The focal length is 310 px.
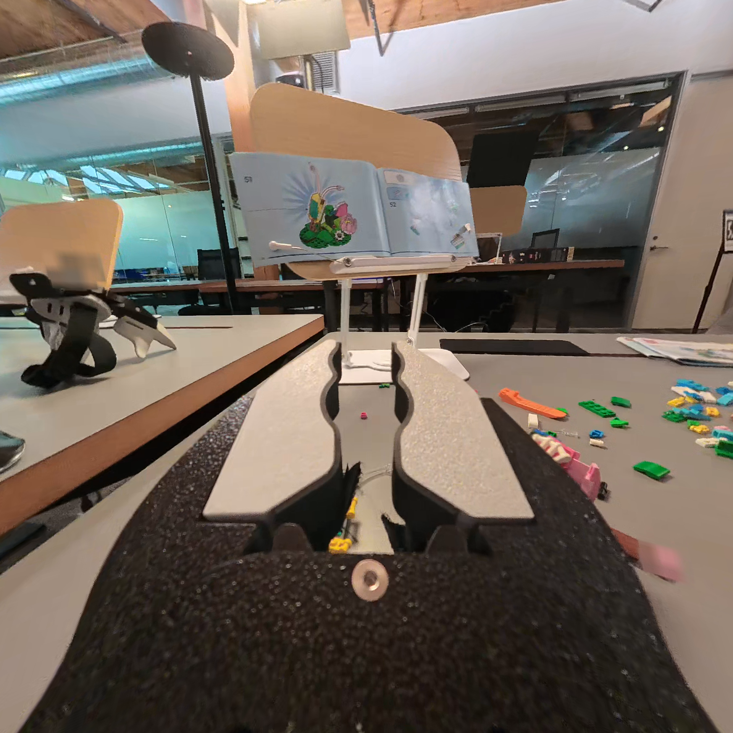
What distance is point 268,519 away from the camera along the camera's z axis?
0.204ft

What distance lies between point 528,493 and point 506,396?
1.077 ft

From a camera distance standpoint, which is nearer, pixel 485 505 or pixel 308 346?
pixel 485 505

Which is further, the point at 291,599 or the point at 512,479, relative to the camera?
the point at 512,479

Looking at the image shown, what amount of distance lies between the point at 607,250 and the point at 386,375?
421.0cm

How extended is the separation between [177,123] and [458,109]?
330.9cm

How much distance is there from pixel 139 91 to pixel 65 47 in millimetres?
816

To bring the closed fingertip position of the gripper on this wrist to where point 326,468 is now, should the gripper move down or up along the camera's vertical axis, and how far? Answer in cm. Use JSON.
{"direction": "down", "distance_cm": 3.3}

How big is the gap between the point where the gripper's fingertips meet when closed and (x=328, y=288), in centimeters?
64.6

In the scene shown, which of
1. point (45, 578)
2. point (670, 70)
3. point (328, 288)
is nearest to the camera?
point (45, 578)

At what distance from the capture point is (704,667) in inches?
5.11

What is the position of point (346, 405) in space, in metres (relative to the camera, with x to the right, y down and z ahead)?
(-0.024, 0.048, 0.379)

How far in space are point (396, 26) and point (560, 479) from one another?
4503 mm

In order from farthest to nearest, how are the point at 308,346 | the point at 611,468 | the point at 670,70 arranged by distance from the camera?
the point at 670,70 > the point at 308,346 > the point at 611,468

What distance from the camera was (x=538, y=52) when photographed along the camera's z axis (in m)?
2.965

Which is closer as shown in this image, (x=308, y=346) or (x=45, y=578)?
(x=45, y=578)

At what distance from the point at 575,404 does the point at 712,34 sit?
4.753 metres

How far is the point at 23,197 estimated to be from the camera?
455.4cm

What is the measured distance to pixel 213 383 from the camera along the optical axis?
36.3 cm

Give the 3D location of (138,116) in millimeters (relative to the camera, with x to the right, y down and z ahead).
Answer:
(-2788, -3059, 3765)

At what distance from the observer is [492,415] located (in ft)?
0.289

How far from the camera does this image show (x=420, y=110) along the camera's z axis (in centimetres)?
331.5

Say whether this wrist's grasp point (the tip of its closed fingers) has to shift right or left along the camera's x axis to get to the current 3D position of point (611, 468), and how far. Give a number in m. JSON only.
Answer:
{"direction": "right", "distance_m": 0.200}

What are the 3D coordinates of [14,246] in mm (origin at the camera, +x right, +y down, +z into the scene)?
(-792, -270, 692)

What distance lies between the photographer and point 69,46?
136.87 inches

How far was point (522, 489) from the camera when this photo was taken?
2.69 inches

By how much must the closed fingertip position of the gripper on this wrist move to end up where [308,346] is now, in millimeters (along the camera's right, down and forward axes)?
(-125, -33, 517)
